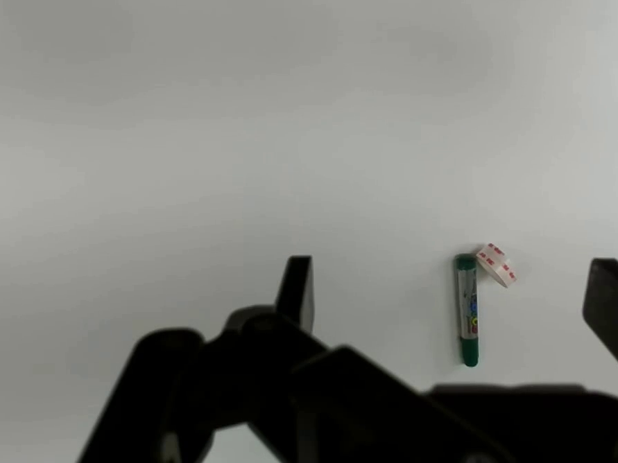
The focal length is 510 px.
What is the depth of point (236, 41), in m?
0.437
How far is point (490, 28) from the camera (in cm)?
47.7
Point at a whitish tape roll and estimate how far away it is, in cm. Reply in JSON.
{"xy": [491, 257], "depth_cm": 48.4}
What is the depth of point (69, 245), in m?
0.441
